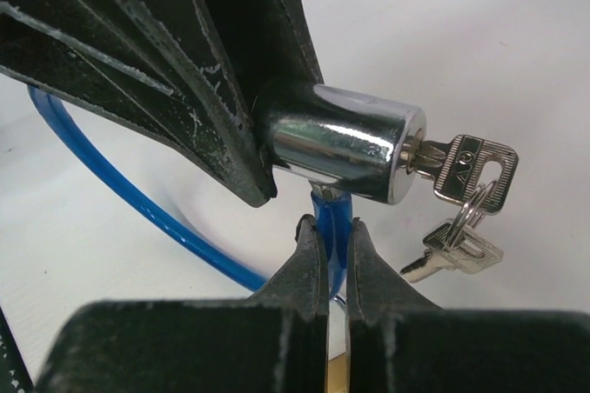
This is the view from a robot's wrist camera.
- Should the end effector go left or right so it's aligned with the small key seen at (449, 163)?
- Right
